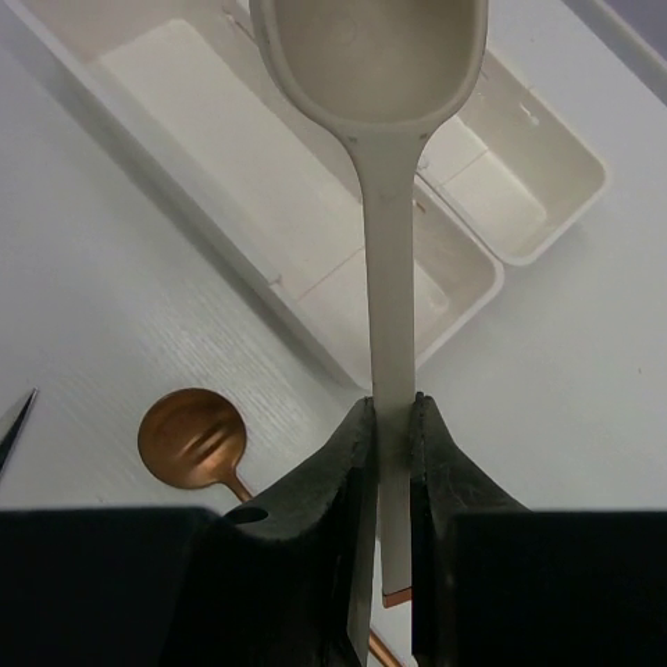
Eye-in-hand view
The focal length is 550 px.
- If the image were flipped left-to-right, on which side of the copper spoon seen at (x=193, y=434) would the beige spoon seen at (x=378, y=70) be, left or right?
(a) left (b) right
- (a)
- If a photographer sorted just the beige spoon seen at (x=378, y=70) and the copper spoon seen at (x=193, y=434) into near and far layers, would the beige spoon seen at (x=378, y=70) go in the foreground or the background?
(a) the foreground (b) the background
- (a)
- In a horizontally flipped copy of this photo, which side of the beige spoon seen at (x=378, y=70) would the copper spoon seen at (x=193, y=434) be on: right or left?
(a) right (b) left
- (a)
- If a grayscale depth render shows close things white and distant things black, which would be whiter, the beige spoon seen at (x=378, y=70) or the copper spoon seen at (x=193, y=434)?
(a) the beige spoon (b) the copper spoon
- (a)
